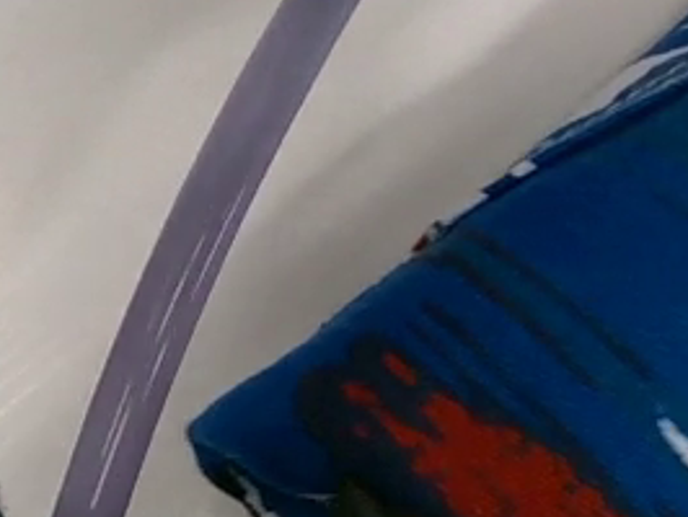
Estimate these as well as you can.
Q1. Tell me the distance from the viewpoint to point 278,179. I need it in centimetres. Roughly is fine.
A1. 24 cm

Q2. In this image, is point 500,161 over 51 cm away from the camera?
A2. nope

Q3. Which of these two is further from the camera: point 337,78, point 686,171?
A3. point 337,78

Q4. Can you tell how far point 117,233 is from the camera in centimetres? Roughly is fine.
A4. 23 cm

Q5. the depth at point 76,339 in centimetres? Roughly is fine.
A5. 22 cm

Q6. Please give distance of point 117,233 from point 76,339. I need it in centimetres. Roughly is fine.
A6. 3 cm

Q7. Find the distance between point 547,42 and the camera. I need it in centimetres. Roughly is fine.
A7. 26 cm

